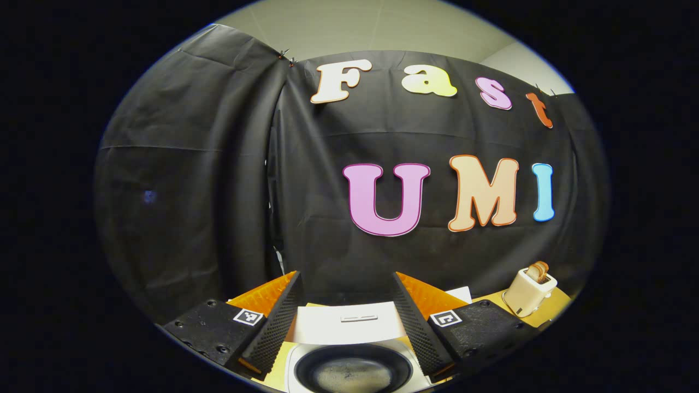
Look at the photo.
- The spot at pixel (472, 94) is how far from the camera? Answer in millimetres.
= 418
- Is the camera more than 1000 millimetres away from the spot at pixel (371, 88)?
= no
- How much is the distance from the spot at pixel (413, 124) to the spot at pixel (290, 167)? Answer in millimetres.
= 457
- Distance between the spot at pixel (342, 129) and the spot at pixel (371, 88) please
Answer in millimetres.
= 228
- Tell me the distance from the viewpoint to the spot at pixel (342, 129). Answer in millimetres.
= 586
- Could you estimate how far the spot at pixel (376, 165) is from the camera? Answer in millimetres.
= 569
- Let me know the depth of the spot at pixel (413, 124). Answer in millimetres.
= 509
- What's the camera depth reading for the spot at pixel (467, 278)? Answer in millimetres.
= 507
